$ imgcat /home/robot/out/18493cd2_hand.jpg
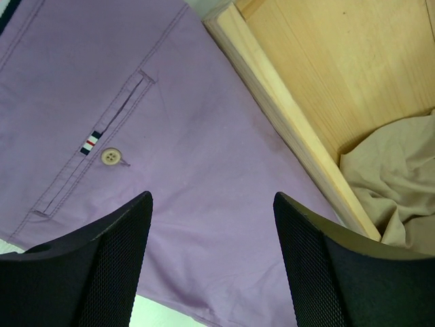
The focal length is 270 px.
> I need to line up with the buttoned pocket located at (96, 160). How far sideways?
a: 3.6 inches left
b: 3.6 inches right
a
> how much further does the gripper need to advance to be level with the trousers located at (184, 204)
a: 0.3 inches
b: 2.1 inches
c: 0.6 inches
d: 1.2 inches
b
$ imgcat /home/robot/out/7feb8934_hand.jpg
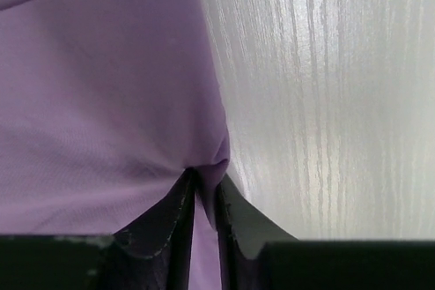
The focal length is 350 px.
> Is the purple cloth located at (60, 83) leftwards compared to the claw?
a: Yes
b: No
a
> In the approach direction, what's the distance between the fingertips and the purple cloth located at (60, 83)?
0.3 inches
